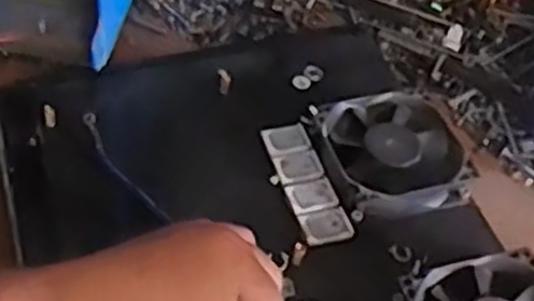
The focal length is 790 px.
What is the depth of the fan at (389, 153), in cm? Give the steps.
Edges: (319, 152), (466, 152)
Real size ≈ 9.2 cm
Size in pixels = 466 - 319 = 147 px
Distance from the camera = focal length · real size / size in pixels = 790 · 9.2 / 147 = 49.4 cm
